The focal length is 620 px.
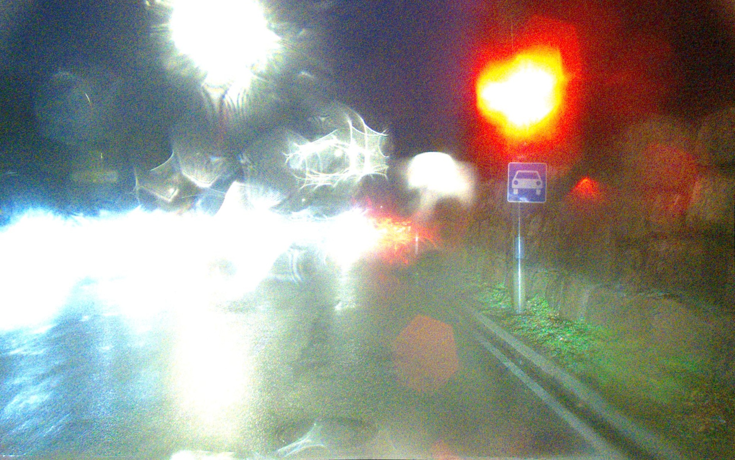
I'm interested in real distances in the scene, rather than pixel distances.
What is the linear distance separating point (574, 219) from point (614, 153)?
1841mm

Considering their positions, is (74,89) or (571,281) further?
(74,89)

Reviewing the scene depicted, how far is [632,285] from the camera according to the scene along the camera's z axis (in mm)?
7030

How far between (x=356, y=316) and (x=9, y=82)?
1474cm

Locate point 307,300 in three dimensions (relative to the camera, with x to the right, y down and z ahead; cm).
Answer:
(-134, 143, 1257)

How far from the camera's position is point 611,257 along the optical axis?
7.64 metres

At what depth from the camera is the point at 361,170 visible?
231 ft

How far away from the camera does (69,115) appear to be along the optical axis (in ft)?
59.8

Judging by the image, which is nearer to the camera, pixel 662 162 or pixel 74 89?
pixel 662 162

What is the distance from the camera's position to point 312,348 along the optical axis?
25.7ft

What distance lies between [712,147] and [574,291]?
4.30m

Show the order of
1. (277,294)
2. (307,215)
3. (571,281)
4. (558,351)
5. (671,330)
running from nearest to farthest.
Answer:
(671,330)
(558,351)
(571,281)
(277,294)
(307,215)

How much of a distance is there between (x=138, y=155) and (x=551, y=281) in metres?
13.9

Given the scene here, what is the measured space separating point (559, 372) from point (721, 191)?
93.4 inches

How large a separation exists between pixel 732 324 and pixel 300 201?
66.2m

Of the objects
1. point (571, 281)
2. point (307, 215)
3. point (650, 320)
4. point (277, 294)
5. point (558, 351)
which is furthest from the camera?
point (307, 215)

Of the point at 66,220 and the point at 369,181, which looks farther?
the point at 369,181

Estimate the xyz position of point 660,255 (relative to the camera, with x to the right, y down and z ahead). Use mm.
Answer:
(2927, 283, 6303)

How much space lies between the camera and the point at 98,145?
18.6 meters

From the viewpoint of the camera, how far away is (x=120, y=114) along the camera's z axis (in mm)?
18717

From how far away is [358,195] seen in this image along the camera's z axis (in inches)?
2783

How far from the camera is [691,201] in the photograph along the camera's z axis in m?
5.95

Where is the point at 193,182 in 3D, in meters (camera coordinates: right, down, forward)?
(-21.68, -5.01, 74.65)
